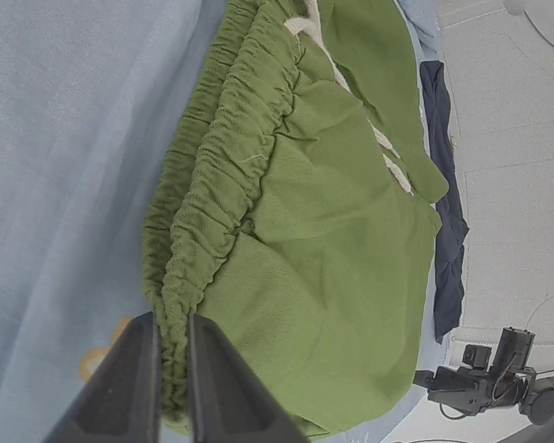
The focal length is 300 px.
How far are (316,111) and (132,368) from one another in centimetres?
12.0

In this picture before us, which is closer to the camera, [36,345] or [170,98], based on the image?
[36,345]

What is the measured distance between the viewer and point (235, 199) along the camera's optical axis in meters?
0.11

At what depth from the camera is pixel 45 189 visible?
7.1 cm

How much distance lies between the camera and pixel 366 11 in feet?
0.69

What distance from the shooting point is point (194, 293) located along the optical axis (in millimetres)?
98

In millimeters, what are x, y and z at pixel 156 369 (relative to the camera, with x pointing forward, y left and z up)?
(69, 27, -38)

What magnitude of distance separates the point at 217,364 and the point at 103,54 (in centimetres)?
10.5

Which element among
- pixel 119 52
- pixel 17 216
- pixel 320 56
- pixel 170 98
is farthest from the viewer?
pixel 320 56

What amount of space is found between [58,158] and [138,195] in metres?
0.03

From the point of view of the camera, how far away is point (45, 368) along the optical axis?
7.2 centimetres

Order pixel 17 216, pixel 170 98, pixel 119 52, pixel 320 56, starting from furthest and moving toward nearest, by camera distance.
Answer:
pixel 320 56
pixel 170 98
pixel 119 52
pixel 17 216

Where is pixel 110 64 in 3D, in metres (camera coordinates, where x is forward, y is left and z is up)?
(0.085, 0.056, 0.055)

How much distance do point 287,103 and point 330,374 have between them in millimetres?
132

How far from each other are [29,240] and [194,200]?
0.05 meters

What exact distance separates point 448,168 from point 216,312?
2.431 feet

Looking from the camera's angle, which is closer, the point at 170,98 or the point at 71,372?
the point at 71,372

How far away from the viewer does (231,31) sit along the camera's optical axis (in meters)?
0.11

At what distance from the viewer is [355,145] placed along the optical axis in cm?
15.0

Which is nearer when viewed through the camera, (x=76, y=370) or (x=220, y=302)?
(x=76, y=370)

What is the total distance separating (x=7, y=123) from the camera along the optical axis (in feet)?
0.19

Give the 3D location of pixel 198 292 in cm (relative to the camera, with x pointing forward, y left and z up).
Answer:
(9.9, 2.5, -2.4)

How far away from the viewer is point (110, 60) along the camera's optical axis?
0.278 feet
